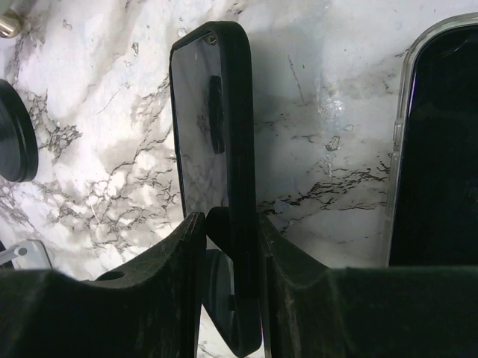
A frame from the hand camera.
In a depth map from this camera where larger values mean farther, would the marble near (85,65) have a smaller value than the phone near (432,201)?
No
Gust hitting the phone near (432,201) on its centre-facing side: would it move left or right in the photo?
Right
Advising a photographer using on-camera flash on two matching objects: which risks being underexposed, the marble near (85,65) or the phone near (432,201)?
The marble
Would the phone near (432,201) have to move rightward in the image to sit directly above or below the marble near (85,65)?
No
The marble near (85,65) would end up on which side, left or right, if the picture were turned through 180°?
Right
